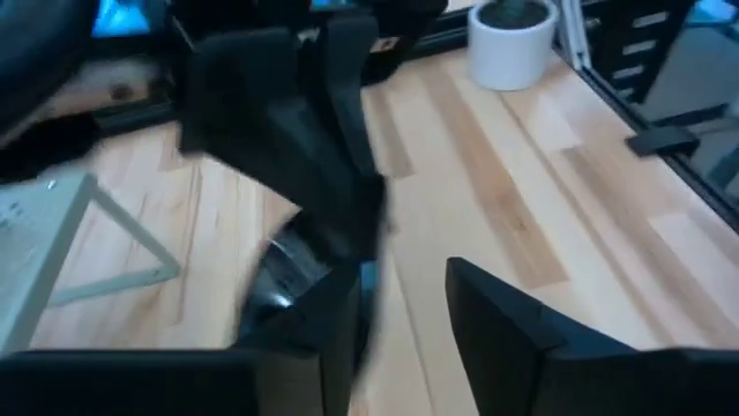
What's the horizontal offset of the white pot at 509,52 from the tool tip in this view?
right by 14.5 cm
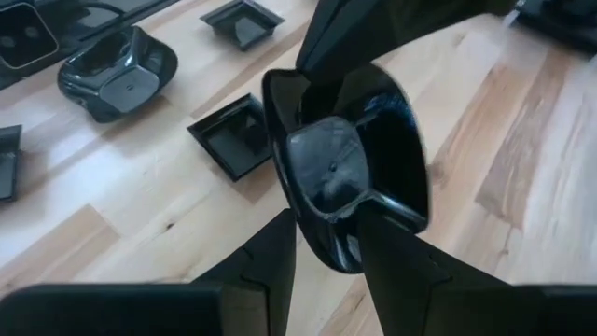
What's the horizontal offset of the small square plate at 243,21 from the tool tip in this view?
left by 6.9 cm
